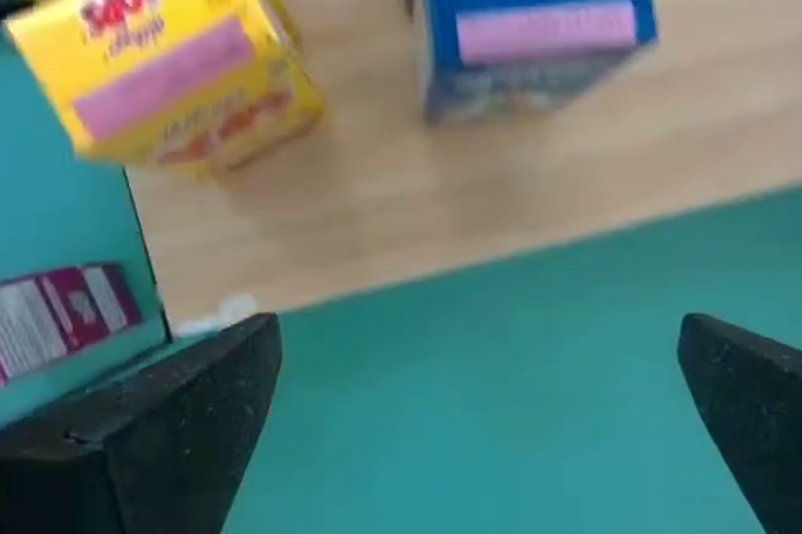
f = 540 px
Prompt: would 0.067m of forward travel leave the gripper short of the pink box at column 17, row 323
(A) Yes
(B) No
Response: A

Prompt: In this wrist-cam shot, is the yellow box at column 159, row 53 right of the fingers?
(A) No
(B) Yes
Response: A

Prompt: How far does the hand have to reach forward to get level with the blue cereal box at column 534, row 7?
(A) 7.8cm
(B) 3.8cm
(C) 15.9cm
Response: A

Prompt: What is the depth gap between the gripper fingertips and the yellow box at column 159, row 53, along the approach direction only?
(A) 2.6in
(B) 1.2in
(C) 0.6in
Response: A

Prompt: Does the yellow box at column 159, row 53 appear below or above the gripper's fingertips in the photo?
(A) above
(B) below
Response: A

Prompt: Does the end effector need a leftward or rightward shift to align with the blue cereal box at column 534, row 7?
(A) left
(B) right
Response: B

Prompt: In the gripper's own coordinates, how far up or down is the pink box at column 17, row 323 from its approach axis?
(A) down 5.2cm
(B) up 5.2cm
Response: A

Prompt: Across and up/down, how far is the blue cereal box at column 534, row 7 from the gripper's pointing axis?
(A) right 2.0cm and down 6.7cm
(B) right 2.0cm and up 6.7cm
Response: B

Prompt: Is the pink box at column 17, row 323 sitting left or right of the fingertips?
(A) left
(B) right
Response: A

